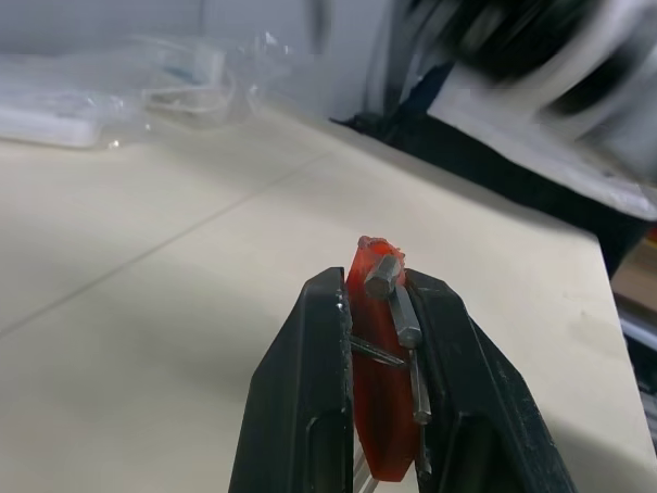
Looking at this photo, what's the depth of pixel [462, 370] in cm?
~6.2 cm
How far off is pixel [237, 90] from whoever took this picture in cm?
~54.4 cm
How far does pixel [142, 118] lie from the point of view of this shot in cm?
~44.6 cm
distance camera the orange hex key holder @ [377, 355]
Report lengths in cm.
~7.3 cm
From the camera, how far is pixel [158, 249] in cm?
~32.3 cm
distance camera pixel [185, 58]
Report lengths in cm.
~52.4 cm
